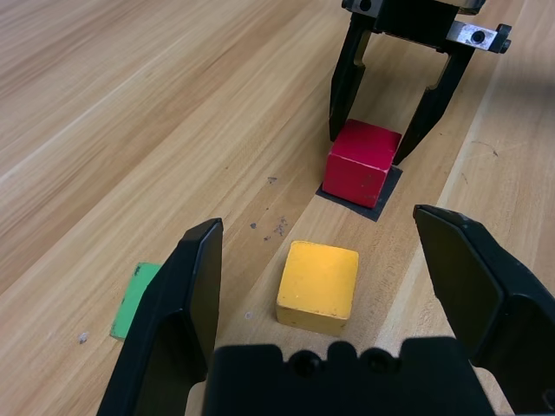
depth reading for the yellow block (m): 0.18
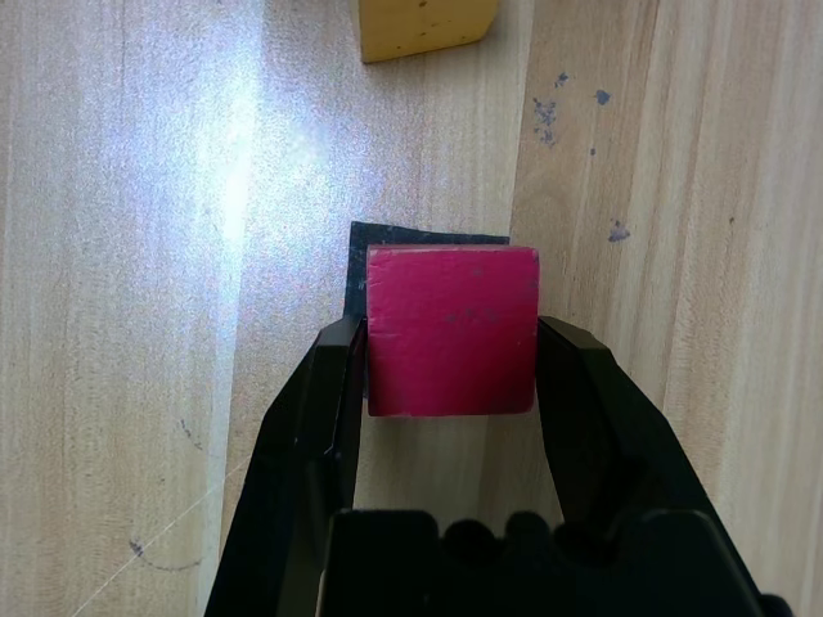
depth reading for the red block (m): 0.11
